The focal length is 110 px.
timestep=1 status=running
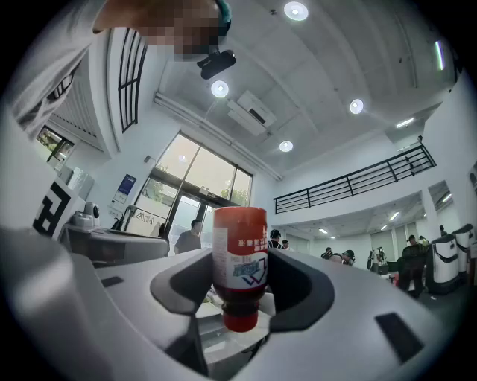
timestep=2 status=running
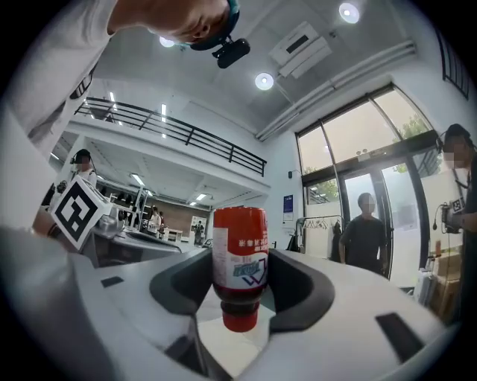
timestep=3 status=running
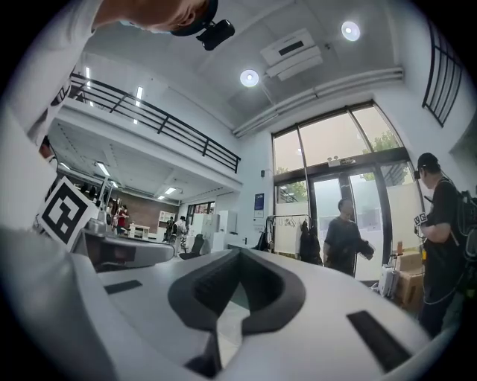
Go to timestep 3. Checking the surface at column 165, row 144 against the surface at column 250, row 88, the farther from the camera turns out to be the surface at column 250, row 88.
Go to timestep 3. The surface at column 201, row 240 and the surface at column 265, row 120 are 15.1 feet apart.
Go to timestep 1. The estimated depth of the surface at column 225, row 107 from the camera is 11.8 feet.
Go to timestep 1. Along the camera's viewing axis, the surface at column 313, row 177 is 13.2 feet out.
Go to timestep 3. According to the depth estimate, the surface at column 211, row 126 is 11.3 feet from the camera.
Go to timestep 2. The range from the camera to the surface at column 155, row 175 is 10.8 feet.
